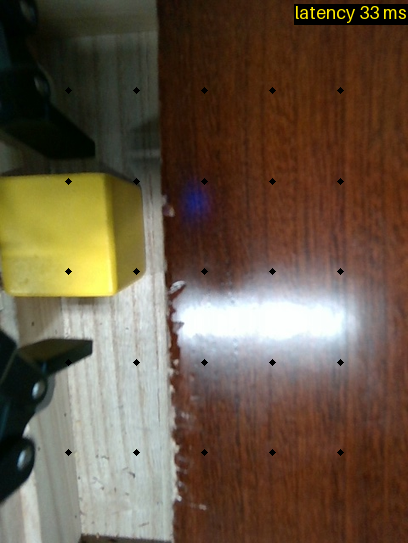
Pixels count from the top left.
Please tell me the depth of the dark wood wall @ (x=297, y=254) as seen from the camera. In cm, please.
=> Approx. 9.1 centimeters.
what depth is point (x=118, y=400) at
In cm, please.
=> Approx. 20.2 centimeters.
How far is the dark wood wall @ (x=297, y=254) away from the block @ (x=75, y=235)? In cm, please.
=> Approx. 9.0 centimeters.
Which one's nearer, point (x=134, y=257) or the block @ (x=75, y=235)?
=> The block @ (x=75, y=235).
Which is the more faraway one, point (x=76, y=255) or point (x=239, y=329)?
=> Point (x=76, y=255).
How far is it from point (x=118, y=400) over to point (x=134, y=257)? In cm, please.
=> Approx. 9.5 centimeters.
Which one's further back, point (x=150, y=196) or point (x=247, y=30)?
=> Point (x=150, y=196).
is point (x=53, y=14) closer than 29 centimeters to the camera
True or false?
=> True.
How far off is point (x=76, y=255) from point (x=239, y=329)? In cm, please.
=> Approx. 7.8 centimeters.
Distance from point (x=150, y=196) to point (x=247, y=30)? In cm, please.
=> Approx. 10.7 centimeters.
